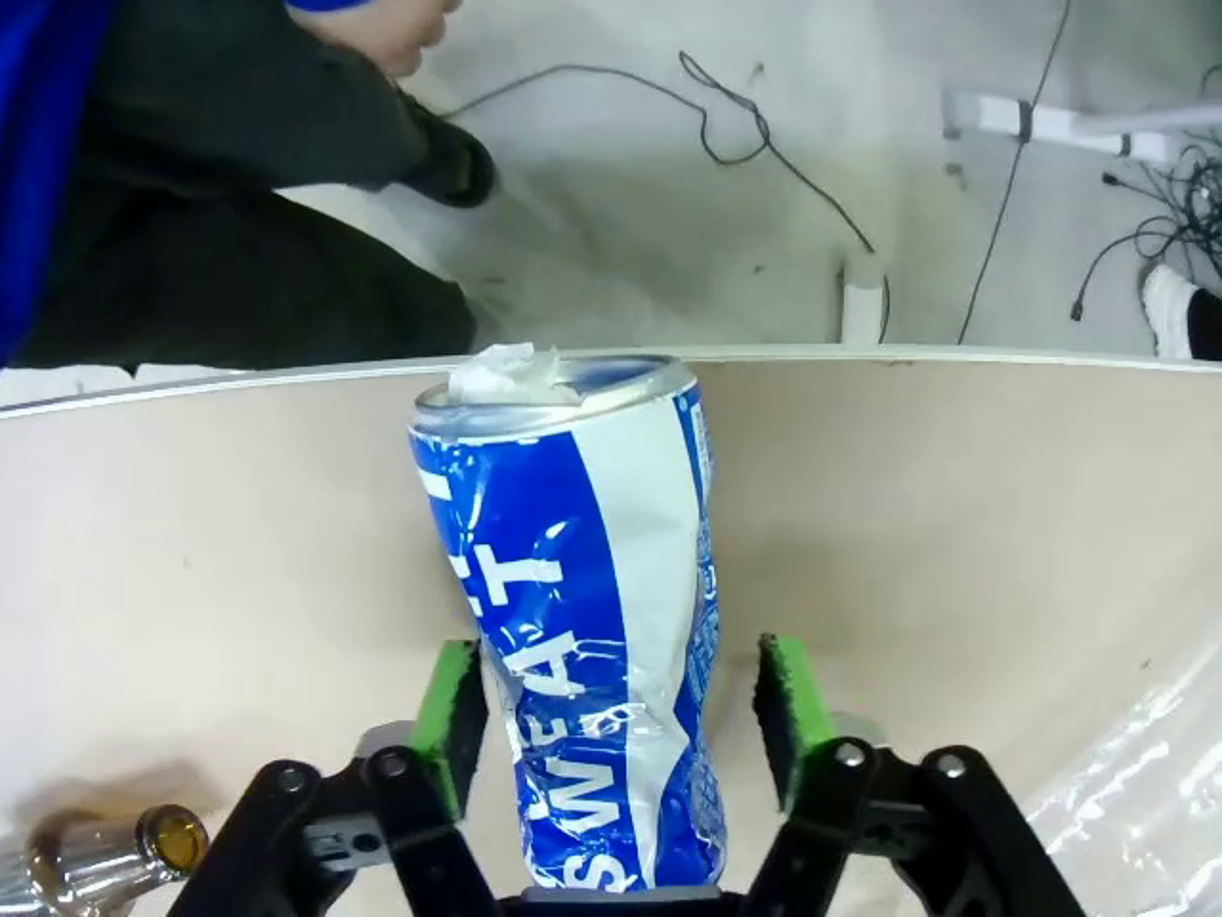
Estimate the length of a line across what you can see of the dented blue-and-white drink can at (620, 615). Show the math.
Physical size ≈ 4.4 cm
Opposite edges: (475, 623), (719, 611)
Apparent size = √((719 - 475)² + (623 - 611)²) = 244 px
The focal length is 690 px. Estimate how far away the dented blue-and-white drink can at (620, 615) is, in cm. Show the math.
Depth = focal length × physical size / apparent size = 690 × 4.4 / 244 = 12.4 cm
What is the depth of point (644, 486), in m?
0.108
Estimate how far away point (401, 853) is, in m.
0.081
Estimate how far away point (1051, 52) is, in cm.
78.1
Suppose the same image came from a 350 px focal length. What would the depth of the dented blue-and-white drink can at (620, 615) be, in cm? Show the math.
Depth = focal length × physical size / apparent size = 350 × 4.4 / 244 = 6.3 cm
